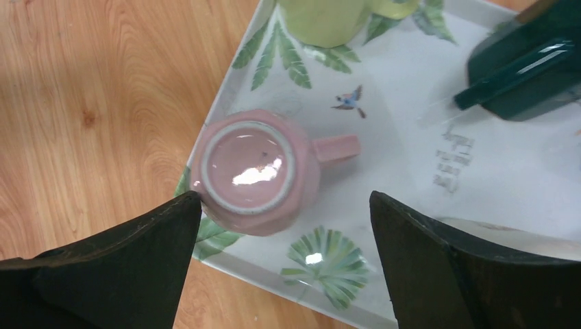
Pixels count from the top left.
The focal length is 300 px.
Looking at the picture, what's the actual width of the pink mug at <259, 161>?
About 6.8 centimeters
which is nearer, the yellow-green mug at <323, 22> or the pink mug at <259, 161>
The pink mug
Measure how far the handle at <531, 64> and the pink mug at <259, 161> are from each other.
About 19.4 centimeters
